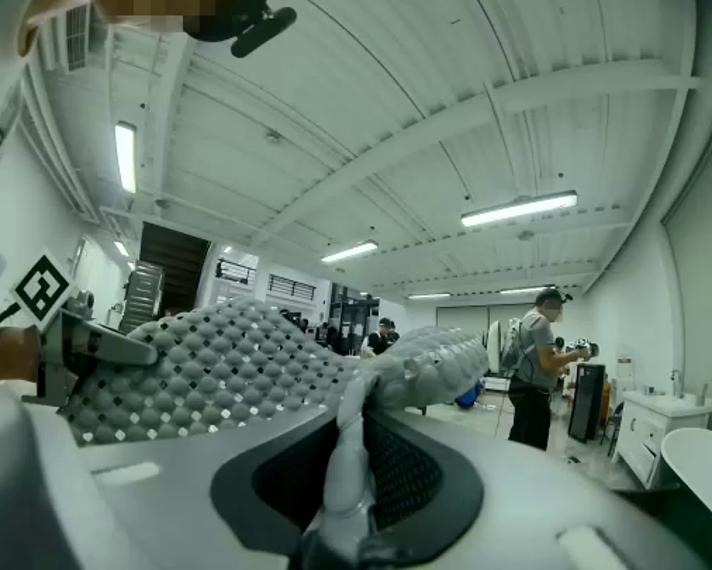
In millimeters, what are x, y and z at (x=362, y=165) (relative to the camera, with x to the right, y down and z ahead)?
(59, -1072, 1821)

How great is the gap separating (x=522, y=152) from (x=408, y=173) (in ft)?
3.408

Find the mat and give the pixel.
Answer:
[223, 361]

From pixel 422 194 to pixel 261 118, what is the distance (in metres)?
1.723

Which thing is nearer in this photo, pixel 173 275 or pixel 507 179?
pixel 507 179

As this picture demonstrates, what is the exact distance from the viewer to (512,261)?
3.224 metres

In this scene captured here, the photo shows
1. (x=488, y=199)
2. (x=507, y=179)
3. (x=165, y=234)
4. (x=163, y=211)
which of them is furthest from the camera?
(x=165, y=234)

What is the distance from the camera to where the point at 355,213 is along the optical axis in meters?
2.739

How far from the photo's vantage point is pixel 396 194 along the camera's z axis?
90.98 inches

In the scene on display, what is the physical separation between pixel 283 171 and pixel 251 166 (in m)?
0.352

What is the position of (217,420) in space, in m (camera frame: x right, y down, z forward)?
(-0.183, 0.174, 0.221)

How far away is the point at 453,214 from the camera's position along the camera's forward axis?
2451 mm

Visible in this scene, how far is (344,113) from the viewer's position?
144.6 cm

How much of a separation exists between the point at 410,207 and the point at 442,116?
1237 millimetres

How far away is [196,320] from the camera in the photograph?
293 millimetres

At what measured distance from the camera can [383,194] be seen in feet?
7.675

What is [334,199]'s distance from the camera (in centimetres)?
250.7
